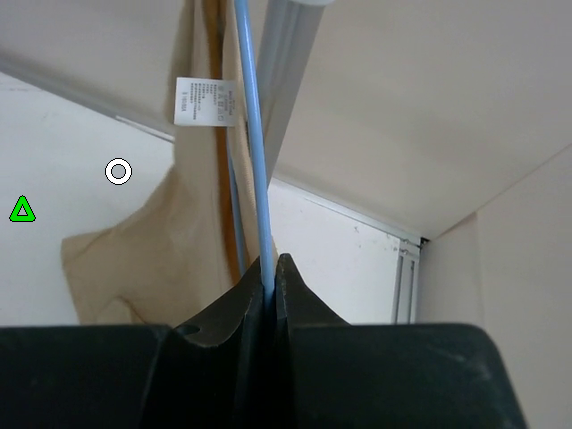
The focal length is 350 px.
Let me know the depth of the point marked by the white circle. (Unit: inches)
27.4 inches.
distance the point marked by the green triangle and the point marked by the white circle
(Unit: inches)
6.7 inches.
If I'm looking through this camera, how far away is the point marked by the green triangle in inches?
23.9 inches.
